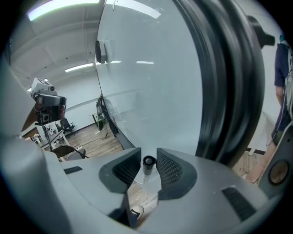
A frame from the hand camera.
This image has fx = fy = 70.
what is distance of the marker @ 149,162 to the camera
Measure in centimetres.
9.9 cm, roughly.
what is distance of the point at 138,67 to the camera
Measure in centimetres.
9.4 cm, roughly.
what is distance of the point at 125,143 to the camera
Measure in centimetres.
37.3 cm, roughly.
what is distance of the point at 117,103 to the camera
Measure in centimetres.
26.7 cm, roughly.
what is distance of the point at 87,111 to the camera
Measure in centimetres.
316.4 cm, roughly.
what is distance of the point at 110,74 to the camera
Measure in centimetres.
23.2 cm, roughly.
